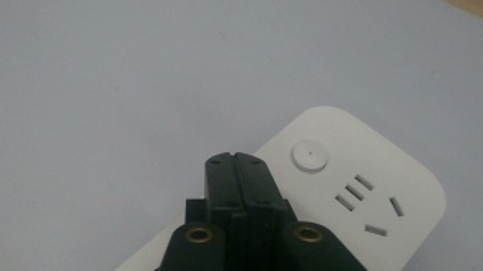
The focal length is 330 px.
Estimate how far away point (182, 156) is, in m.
0.172
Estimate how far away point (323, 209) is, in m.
0.124
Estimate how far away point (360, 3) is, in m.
0.231
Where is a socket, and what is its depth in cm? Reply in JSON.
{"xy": [366, 201], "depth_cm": 12.5}
